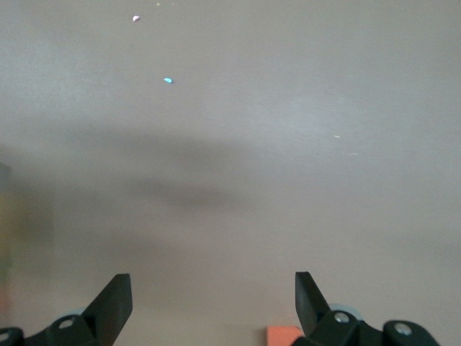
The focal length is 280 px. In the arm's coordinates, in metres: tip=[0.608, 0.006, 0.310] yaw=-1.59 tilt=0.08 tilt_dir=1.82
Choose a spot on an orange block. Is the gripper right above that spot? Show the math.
Orange block: pixel (281, 335)
Going straight down, the gripper lands at: (237, 184)
Offset right in the image ≈ 0.073 m
Offset up in the image ≈ -0.269 m
Image right, in the arm's axes = (cos(yaw), sin(yaw)) = (cos(-1.59), sin(-1.59)) = (-0.019, -1.000)
Image up, in the arm's axes = (-sin(yaw), cos(yaw)) = (1.000, -0.019)
Move = offset right * image right + offset up * image up = 0.073 * (-0.019, -1.000) + (-0.269) * (1.000, -0.019) = (-0.270, -0.068) m
Target = tip + move = (0.608, 0.006) + (-0.270, -0.068) = (0.338, -0.062) m
Distance to move = sqrt((-0.270)^2 + (-0.068)^2) = 0.278 m
Lined up (within 0.02 m)? 0.278 >= 0.02, so no
